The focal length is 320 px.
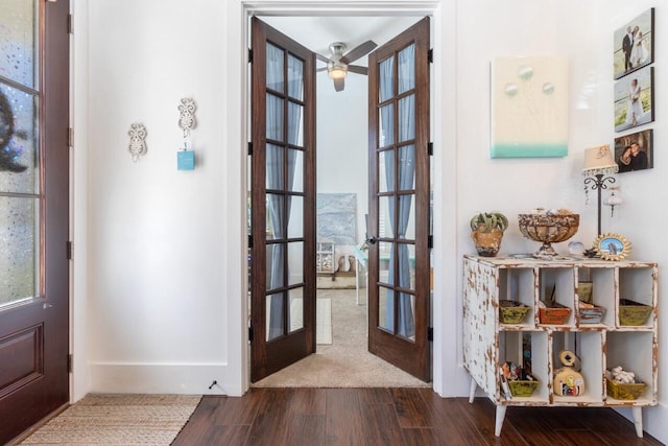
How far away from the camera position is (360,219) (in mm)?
5988

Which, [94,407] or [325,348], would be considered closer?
[94,407]

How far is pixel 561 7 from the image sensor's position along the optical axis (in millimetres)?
2000

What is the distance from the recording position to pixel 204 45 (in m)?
2.03

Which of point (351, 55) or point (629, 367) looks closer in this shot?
point (629, 367)

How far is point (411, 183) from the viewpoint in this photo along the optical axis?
230cm

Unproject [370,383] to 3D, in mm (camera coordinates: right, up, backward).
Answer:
(241, -1075, -2152)

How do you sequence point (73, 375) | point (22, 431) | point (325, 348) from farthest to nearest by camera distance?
point (325, 348) → point (73, 375) → point (22, 431)

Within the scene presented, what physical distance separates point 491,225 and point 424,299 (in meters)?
0.67

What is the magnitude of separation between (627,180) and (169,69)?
2797 millimetres

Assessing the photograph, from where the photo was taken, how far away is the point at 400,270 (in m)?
2.42

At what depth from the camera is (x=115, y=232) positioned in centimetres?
204

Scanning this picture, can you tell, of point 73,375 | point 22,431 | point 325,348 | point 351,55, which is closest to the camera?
point 22,431

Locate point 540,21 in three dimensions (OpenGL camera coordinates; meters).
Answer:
(1.29, 1.26, -2.01)

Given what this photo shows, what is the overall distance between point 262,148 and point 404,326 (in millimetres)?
1632

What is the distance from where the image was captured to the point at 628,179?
1803 millimetres

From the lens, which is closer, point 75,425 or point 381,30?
point 75,425

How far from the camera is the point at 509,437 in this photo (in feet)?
5.39

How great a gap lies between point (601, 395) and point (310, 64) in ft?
9.33

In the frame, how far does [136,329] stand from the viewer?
2.04 m

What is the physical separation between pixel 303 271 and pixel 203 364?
36.8 inches

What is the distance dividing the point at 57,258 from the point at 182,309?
2.44ft

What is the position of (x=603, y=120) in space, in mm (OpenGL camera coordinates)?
(1634, 619, -1948)
